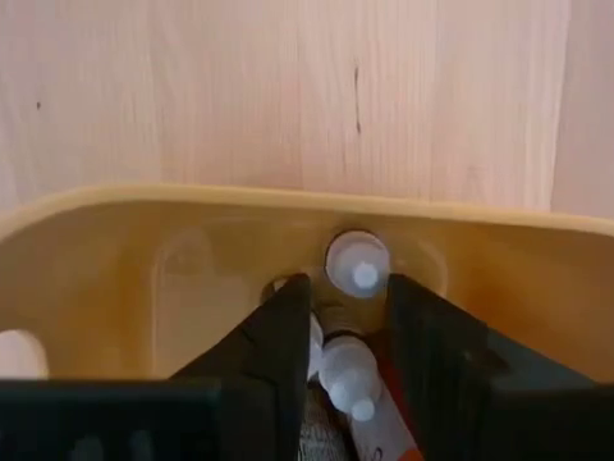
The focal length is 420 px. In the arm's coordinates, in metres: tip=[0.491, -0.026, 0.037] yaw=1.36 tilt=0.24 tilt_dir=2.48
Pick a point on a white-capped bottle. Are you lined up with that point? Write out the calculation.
White-capped bottle: pixel (344, 366)
Spot straight below the gripper: (323, 270)
Offset right in the picture ≈ 0.001 m
Offset up in the picture ≈ -0.018 m
Picture right, in the arm's axes = (cos(yaw), sin(yaw)) = (cos(1.36), sin(1.36)) = (0.209, 0.978)
Picture up, in the arm's axes = (-sin(yaw), cos(yaw)) = (-0.978, 0.209)
Move = offset right × picture right + offset up × picture up = 0.001 × (0.209, 0.978) + (-0.018) × (-0.978, 0.209) = (0.018, -0.003) m
New position = tip + move = (0.491, -0.026) + (0.018, -0.003) = (0.509, -0.029) m
Distance to move = √(0.018² + (-0.003)²) = 0.018 m
Lined up (within 0.02 m)? 0.018 < 0.02, so yes
